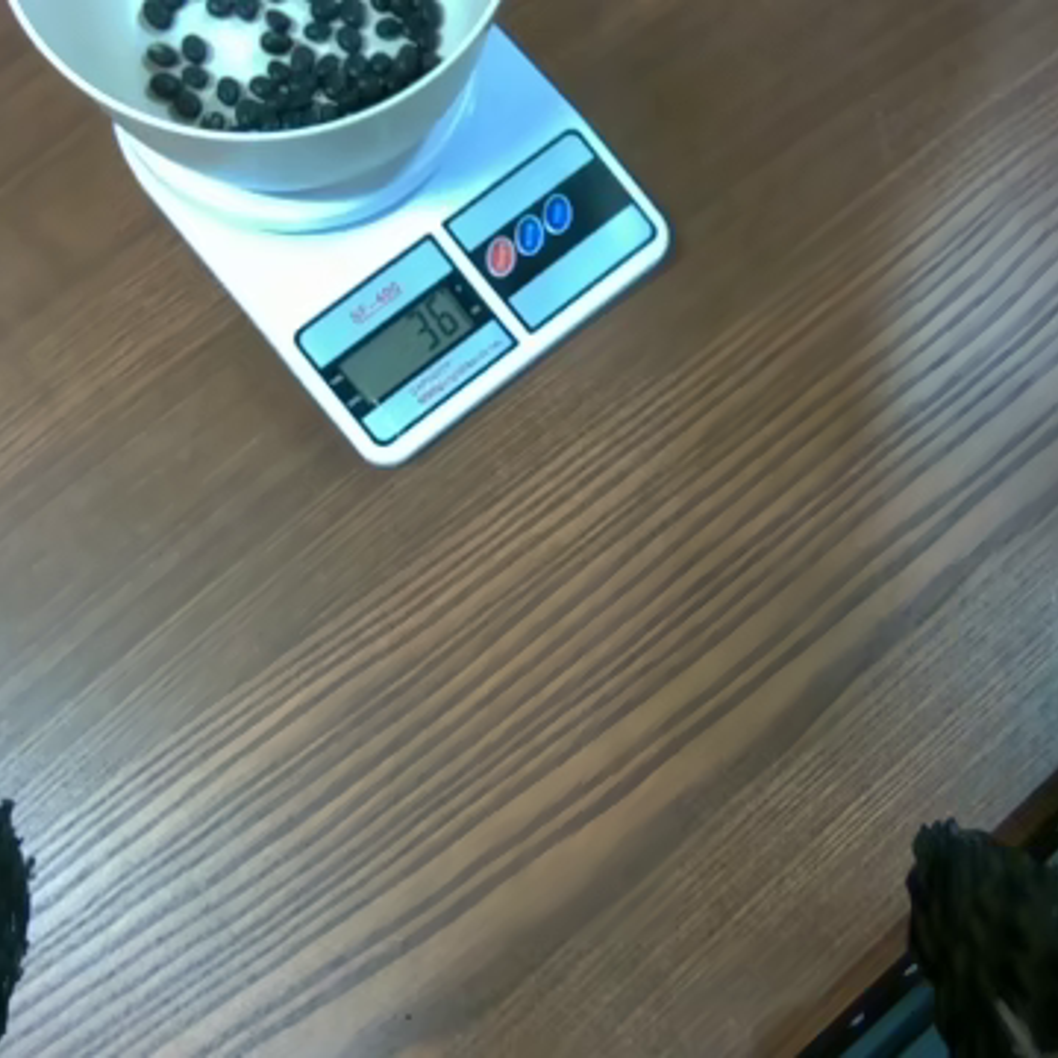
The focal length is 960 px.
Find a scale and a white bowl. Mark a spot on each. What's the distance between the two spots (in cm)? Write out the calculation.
Scale: at (412, 280), depth: about 36.3 cm
White bowl: at (274, 163), depth: about 29.9 cm
Offset across the image: about 4.3 cm
Depth offset = 36.3 - 29.9 = 6.4 cm
Total distance = sqrt(offset across the image^2 + depth offset^2) = sqrt(4.3^2 + 6.4^2) = 7.7 cm
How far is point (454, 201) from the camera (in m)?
0.37
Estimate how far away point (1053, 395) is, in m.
0.39
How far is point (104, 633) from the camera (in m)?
0.36
